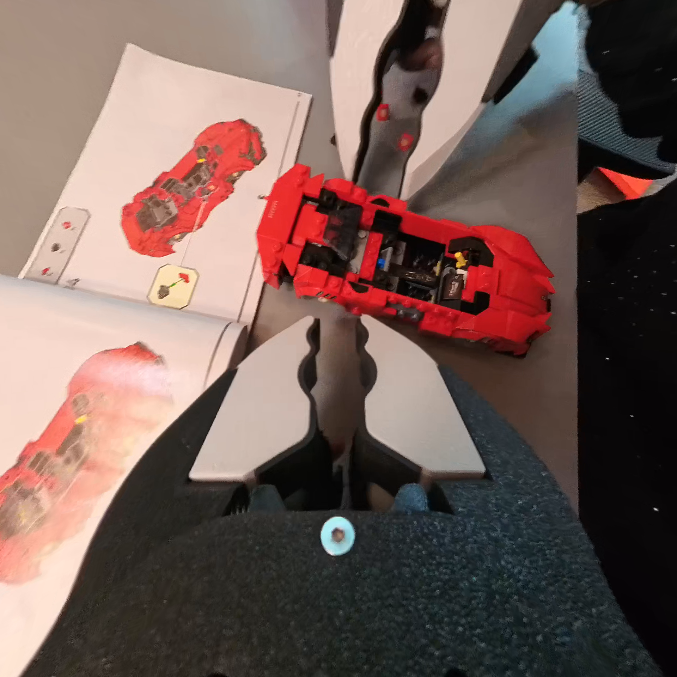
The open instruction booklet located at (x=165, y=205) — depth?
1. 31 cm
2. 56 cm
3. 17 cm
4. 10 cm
3

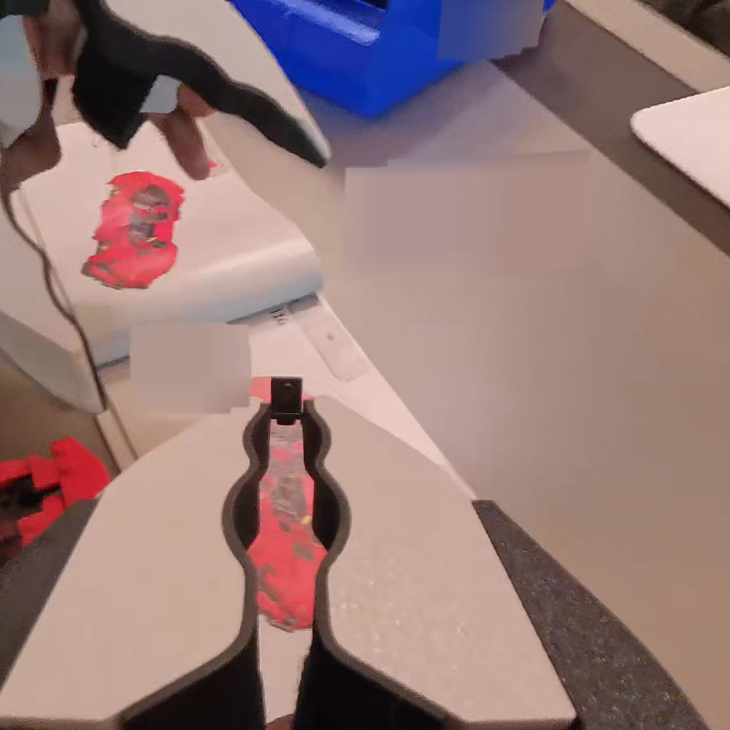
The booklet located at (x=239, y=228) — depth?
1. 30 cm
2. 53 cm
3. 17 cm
1

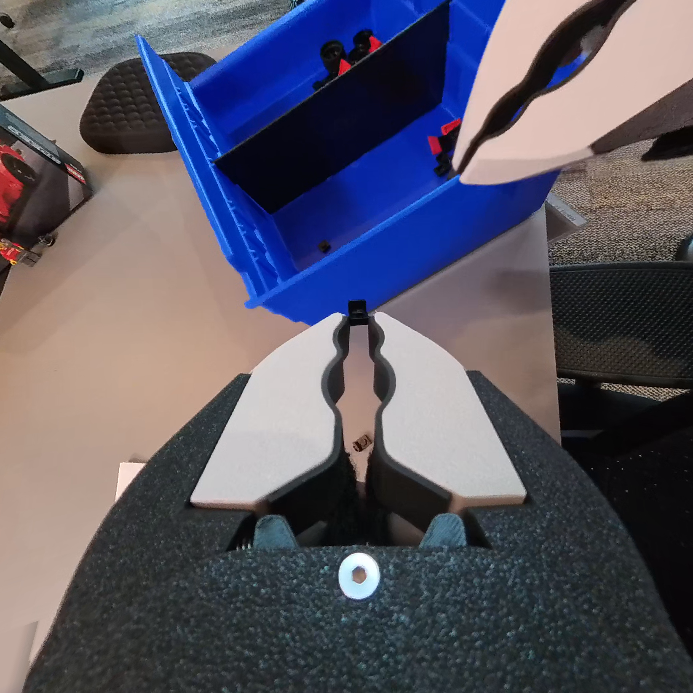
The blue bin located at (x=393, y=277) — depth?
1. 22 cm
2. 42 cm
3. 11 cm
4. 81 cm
1

